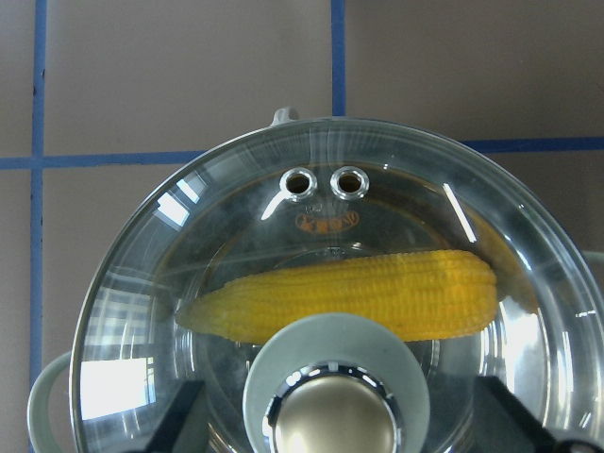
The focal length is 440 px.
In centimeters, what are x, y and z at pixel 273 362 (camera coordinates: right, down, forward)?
(-1.2, 5.0, 15.6)

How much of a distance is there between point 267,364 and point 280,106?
9.05 inches

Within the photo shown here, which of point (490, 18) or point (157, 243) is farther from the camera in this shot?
point (490, 18)

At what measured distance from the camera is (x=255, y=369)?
15.9cm

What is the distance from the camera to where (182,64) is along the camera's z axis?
34.5cm

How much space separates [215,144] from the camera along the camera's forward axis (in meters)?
0.340

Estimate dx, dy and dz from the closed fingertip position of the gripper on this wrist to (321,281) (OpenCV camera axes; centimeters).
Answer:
(-0.3, -2.8, 7.9)

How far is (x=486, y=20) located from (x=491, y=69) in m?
0.038

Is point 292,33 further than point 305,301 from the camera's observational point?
Yes

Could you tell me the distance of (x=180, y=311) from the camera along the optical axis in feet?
0.786

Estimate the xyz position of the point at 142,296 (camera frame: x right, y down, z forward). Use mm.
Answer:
(-82, 36, 217)

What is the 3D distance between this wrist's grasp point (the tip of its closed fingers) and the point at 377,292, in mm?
81

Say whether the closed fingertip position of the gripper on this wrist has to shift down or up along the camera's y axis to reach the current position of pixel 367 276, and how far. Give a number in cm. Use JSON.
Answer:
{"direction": "up", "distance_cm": 3.1}

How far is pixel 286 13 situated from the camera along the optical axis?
1.119 feet

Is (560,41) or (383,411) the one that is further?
(560,41)

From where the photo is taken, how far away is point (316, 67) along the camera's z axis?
338 mm

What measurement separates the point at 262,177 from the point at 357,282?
0.247 ft

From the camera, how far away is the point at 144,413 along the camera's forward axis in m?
0.219

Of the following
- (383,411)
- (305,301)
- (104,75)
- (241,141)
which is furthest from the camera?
(104,75)

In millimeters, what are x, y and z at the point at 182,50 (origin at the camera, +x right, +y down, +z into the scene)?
(-99, -137, 345)

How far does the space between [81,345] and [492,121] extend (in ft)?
0.998

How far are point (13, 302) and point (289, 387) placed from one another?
305 millimetres

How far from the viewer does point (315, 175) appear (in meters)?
0.224

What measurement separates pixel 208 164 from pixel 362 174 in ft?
0.252

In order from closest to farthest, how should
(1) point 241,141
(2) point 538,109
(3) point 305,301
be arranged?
(1) point 241,141
(3) point 305,301
(2) point 538,109

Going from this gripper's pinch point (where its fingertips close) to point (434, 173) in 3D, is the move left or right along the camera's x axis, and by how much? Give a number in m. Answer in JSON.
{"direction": "right", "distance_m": 0.050}

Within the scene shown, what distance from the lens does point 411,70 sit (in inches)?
13.10
